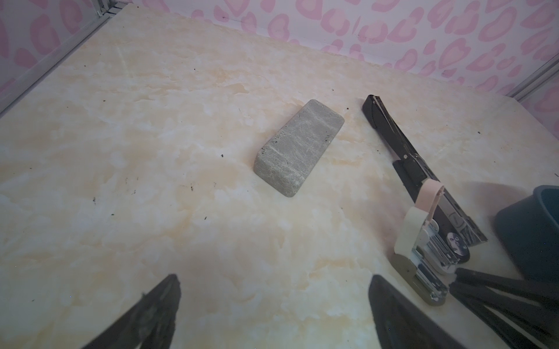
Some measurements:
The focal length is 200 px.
From the middle of the image, which direction, left or right, should a sideways sweep go so that it reaches the border having never met the stapler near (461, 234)?
Left.

Which appears later when sweeping across the photo from left to right, the grey speckled block near (288, 158) or the stapler?
The stapler.

A caption banner slides in from one edge of the photo. From which edge, bottom or top, must it come to cover the stapler before the grey speckled block near (288, 158)?
Bottom.

